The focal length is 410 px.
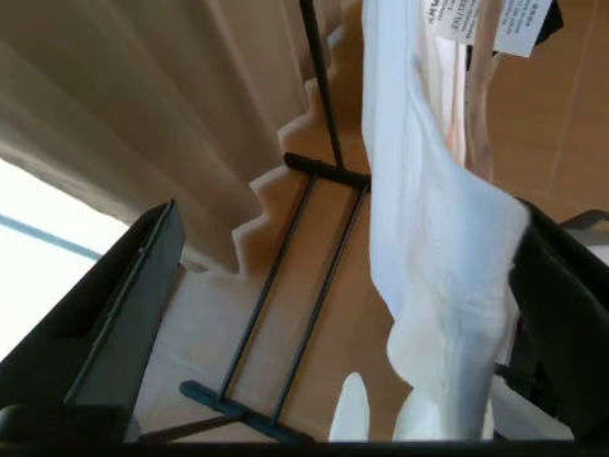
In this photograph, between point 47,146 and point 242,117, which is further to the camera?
point 242,117

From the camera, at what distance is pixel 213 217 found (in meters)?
1.096

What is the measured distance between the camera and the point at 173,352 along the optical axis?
1.221m

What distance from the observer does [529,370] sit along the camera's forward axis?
0.833 metres

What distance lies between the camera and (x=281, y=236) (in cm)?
127.5

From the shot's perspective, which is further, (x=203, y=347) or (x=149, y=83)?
(x=203, y=347)

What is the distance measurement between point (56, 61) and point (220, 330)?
85.4cm

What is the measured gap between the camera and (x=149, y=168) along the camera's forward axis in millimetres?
788

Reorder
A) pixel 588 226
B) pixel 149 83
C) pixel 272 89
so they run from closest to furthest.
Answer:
pixel 149 83, pixel 588 226, pixel 272 89

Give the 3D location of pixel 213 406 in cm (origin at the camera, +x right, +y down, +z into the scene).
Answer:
(-24.9, 48.7, 112.0)

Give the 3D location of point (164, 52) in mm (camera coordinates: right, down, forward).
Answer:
(-251, -315, 735)

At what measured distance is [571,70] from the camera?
4.237 ft

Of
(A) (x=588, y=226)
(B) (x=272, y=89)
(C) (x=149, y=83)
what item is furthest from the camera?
(B) (x=272, y=89)

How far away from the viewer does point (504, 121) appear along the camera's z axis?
1.279 m

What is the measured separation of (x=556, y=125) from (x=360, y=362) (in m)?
0.922

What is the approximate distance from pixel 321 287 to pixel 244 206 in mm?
323

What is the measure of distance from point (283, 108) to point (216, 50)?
441 millimetres

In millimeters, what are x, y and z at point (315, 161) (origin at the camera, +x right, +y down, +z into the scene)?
(32, -211, 1308)

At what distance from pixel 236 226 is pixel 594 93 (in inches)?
45.93

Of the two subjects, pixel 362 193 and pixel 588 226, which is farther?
pixel 362 193

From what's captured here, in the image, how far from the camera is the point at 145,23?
2.187 ft

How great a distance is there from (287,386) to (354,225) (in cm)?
49.8

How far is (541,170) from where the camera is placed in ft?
3.948
